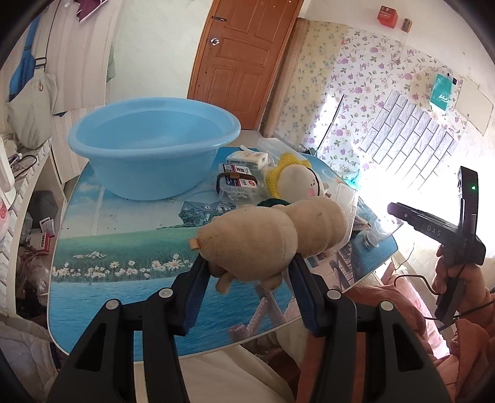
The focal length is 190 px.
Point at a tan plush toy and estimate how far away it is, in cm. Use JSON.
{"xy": [248, 244], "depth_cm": 9.5}
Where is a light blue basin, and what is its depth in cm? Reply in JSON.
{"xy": [141, 158], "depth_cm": 14.3}
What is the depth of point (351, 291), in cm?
24.1
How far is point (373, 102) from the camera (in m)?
1.056
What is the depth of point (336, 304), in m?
0.066
